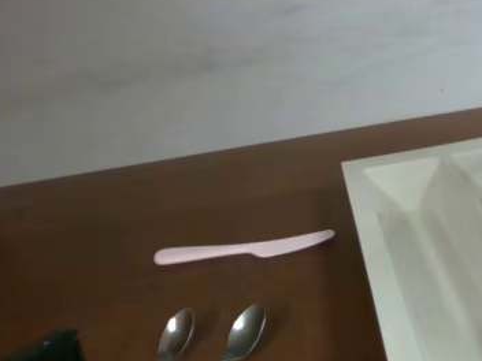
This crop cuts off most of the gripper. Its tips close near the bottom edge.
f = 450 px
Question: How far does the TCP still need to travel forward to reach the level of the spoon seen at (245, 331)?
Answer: 169 mm

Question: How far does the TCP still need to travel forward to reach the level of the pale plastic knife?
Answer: 276 mm

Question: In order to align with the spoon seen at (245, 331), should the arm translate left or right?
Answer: Left

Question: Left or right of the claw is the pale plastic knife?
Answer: Left

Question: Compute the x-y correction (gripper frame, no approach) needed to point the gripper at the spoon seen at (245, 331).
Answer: 36 mm left, 154 mm down

